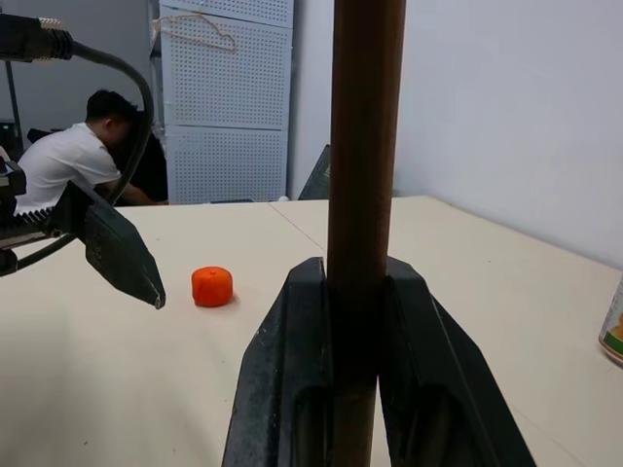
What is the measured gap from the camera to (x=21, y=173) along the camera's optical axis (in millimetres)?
179

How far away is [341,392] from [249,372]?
28 mm

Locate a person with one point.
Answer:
(67,161)

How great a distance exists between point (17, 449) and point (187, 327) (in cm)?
13.6

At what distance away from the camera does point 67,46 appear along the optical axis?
0.149 m

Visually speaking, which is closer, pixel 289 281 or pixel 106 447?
pixel 289 281

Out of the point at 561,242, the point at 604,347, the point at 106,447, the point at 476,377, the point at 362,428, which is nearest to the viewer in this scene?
the point at 476,377

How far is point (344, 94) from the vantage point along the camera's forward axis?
6.8 centimetres

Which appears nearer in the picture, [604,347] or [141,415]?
[141,415]

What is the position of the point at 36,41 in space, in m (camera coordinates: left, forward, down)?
(0.101, 0.142, -0.071)

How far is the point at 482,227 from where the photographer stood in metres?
0.698

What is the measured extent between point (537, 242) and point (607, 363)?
13.43 inches

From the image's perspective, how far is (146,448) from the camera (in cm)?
21.4

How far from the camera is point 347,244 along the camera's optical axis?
0.074m

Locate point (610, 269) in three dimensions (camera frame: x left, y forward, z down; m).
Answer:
(-0.438, 0.546, 0.055)

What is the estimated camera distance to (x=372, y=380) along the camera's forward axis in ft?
0.265

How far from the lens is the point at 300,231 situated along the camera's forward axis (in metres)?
0.591
